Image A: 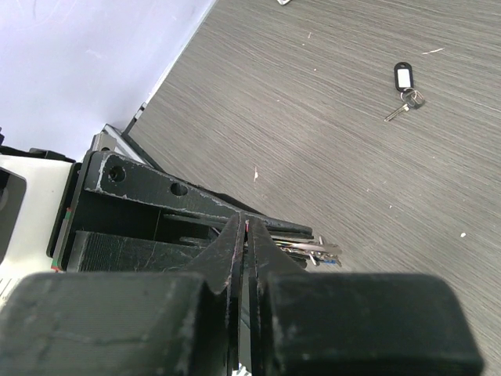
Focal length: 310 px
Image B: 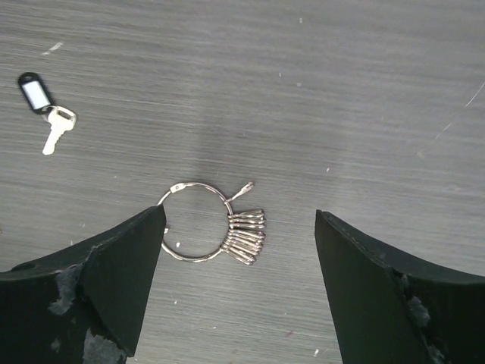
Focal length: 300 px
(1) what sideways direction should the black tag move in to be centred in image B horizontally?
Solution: right
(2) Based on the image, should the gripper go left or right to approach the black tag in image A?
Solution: right
